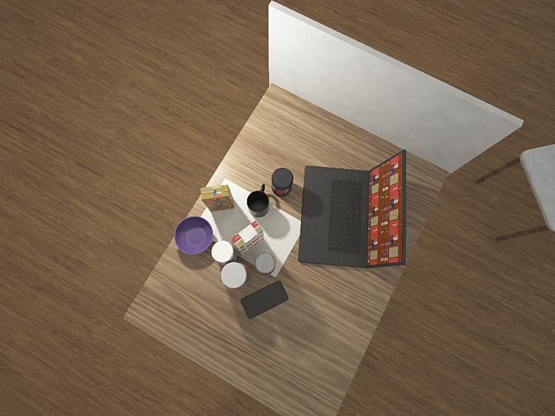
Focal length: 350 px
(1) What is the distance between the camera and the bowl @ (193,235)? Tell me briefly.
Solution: Looks like 124 centimeters.
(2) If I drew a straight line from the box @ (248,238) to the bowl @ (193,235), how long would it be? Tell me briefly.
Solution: Somewhere around 28 centimeters.
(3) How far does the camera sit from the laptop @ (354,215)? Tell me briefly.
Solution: Looks like 126 centimeters.
